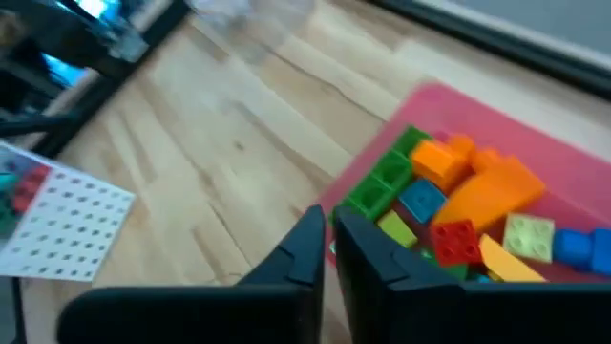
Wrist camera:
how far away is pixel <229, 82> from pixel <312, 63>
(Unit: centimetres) It's about 14.8 centimeters.
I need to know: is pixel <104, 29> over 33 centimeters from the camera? Yes.
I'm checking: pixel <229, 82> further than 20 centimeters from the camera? Yes.
